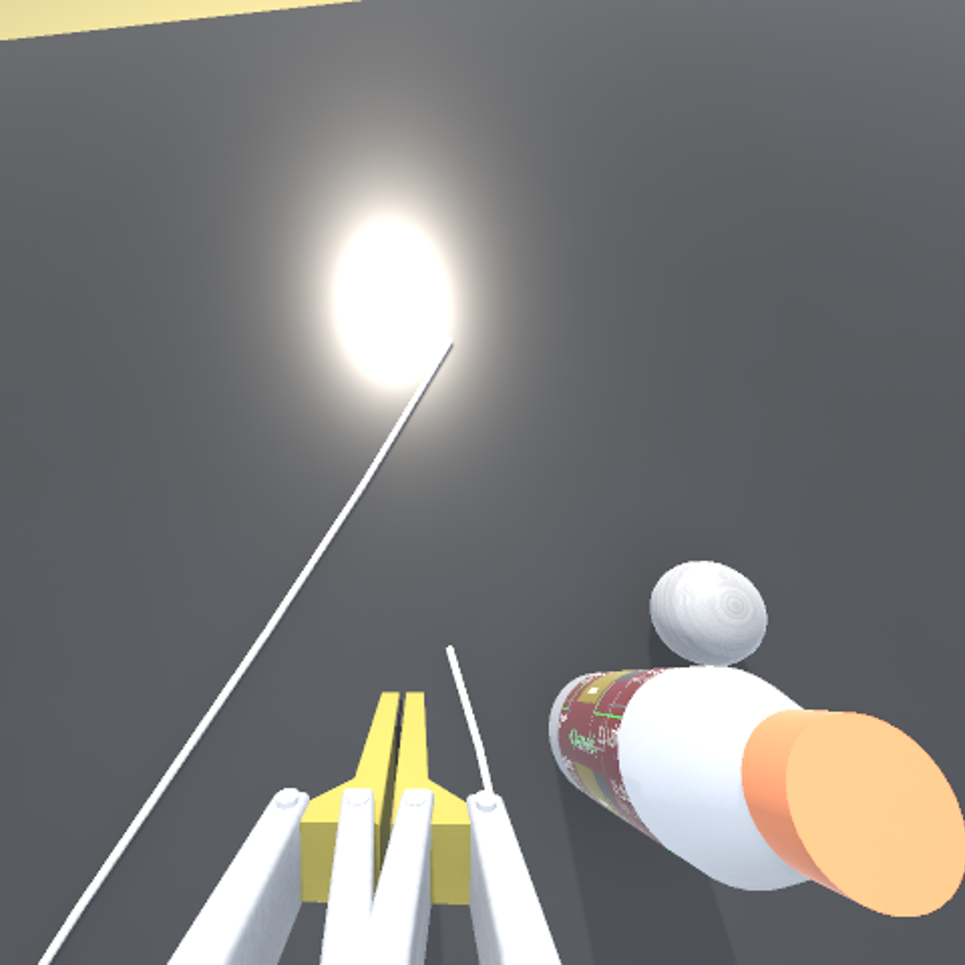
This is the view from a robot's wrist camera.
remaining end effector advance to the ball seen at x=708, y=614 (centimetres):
3.5
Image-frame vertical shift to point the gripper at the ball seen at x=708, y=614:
up
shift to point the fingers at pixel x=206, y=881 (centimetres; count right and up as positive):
[-7.7, -7.9]
